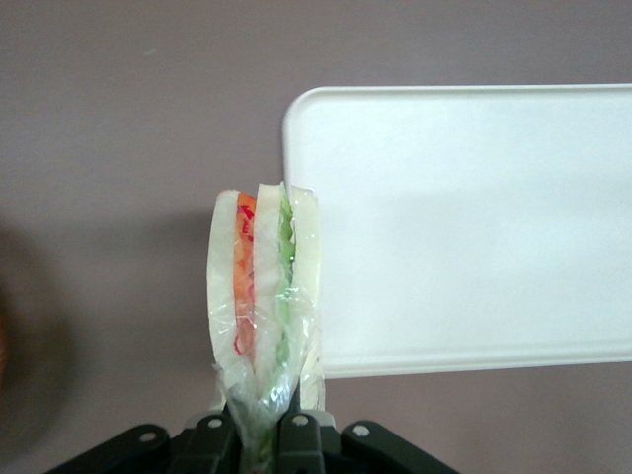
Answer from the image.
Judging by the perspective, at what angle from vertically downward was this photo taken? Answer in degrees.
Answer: 10
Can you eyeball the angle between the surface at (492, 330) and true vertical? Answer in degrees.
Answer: 90
